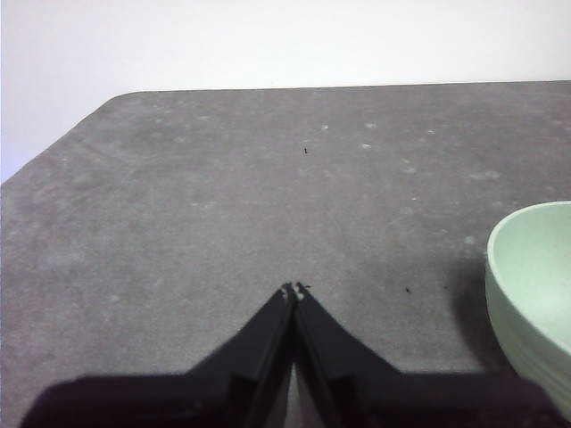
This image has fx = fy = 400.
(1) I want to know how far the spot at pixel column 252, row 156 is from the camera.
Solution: 50.9 centimeters from the camera.
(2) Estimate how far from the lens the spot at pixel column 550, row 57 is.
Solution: I'd estimate 73.3 centimeters.
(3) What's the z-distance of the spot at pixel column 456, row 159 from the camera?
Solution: 48.4 centimeters, roughly.
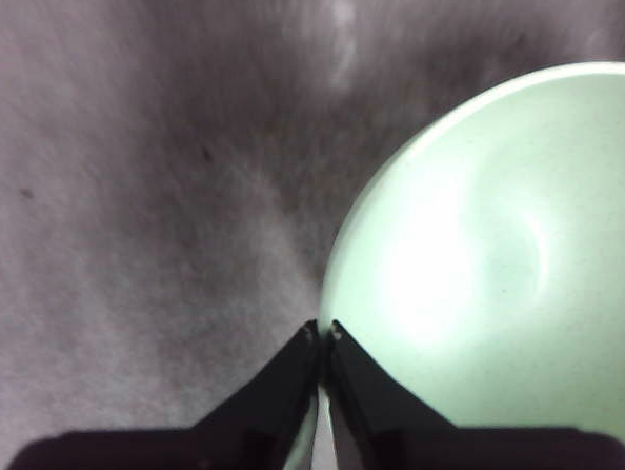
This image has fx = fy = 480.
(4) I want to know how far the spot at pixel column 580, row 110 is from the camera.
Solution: 13.3 centimeters from the camera.
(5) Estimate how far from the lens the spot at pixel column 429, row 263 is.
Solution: I'd estimate 16.7 centimeters.
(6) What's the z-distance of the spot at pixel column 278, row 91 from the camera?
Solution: 21.2 centimeters, roughly.
